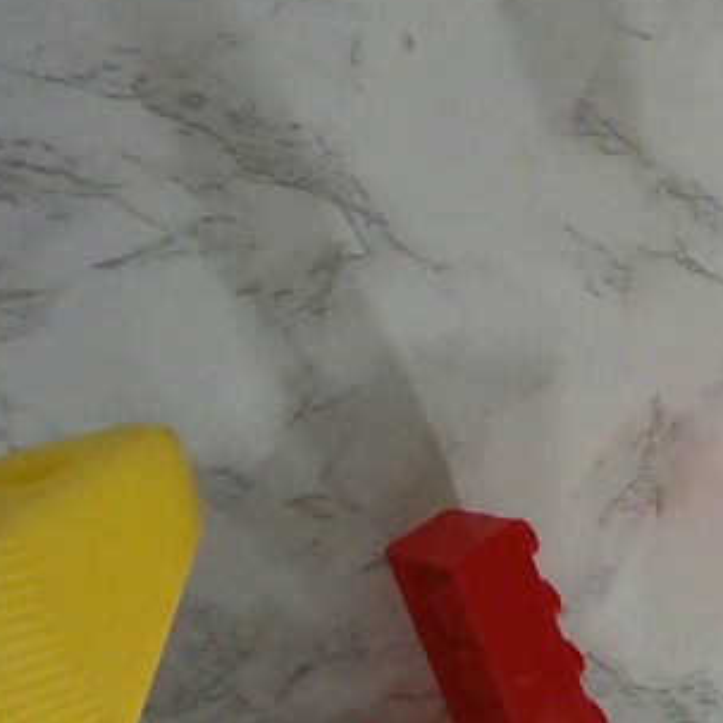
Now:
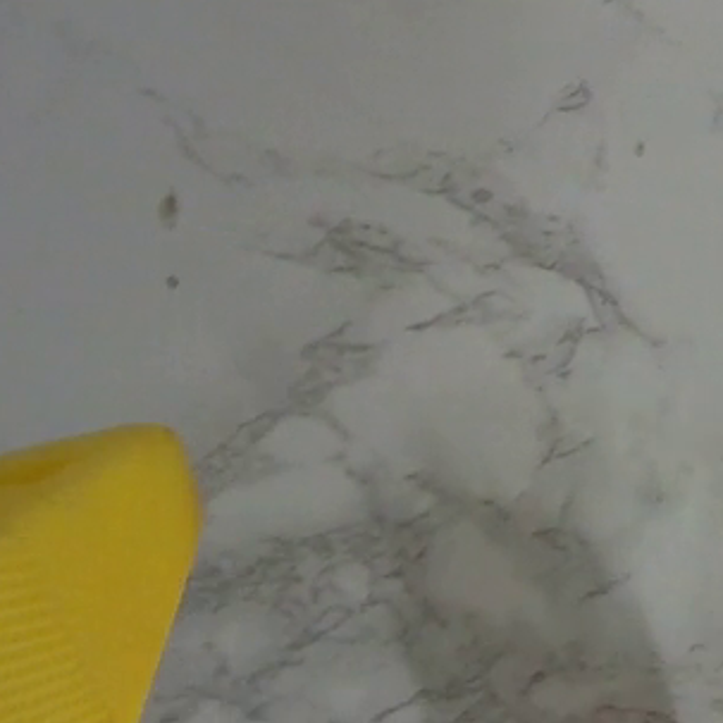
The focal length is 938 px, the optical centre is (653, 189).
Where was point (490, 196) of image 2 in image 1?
[205, 102]
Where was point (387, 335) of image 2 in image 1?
[64, 276]
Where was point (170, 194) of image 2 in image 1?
out of view
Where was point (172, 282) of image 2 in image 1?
out of view
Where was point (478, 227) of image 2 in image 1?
[190, 140]
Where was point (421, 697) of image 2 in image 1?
hidden
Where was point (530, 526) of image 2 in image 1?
[282, 494]
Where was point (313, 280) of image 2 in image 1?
out of view
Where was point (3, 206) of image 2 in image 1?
out of view
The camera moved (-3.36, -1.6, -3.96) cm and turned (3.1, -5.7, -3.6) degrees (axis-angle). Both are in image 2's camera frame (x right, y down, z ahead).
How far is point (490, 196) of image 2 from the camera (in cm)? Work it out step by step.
Same point in image 1: (205, 102)
Lens distortion: small
Corrected for the turn = (205, 102) rotated by (-3.1, 5.7, 3.6) degrees = (321, 132)
Parallax in x = 321 − 490 = -169 px
Pixels from centre = 321 − 653 = -332 px
Depth = (focal length × move right − pixels from centre × move ahead) / parallax = (938 × (-3.36) − (-332) × (-3.96)) / (-169) = (-3151.68 − 1314.72) / (-169) = -4466.4 / (-169) = 26.4 cm
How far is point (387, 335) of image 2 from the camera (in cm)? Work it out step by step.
Same point in image 1: (64, 276)
Lens distortion: small
Corrected for the turn = (64, 276) rotated by (-3.1, 5.7, 3.6) degrees = (179, 289)
Parallax in x = 179 − 387 = -208 px
Pixels from centre = 179 − 653 = -474 px
Depth = (focal length × move right − pixels from centre × move ahead) / parallax = (938 × (-3.36) − (-474) × (-3.96)) / (-208) = (-3151.68 − 1877.04) / (-208) = -5028.72 / (-208) = 24.2 cm
